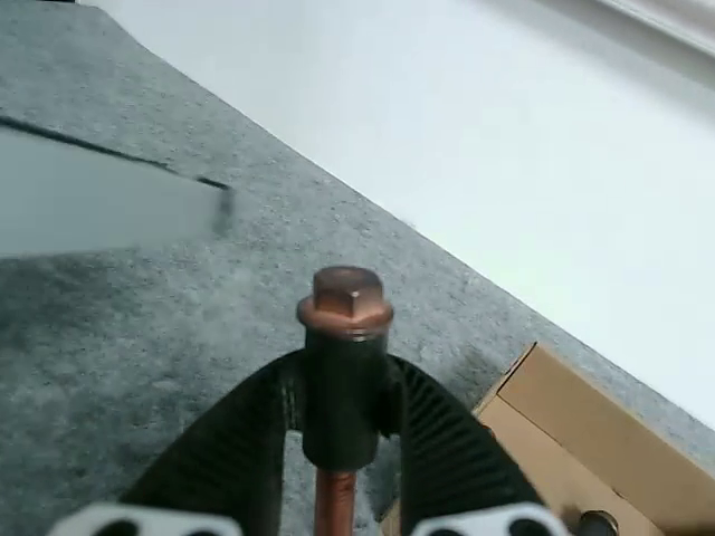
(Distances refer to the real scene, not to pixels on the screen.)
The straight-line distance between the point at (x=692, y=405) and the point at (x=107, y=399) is 17.5 in.
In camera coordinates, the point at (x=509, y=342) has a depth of 16.0 in.
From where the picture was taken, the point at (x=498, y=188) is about 17.8 in away.
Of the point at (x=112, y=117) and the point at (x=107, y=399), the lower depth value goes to the point at (x=107, y=399).
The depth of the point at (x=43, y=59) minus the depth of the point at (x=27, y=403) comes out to 10.2 in.
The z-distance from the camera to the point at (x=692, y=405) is 16.9 in.
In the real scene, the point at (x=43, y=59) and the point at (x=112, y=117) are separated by 4.4 in, point to point.
